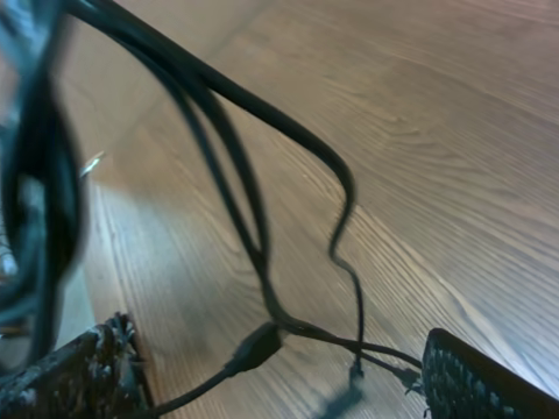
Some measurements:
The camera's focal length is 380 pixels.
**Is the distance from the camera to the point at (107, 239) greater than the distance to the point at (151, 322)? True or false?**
true

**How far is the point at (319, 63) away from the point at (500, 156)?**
Estimated: 34.1 cm.

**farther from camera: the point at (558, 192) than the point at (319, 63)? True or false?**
false

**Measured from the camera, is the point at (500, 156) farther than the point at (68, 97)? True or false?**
false

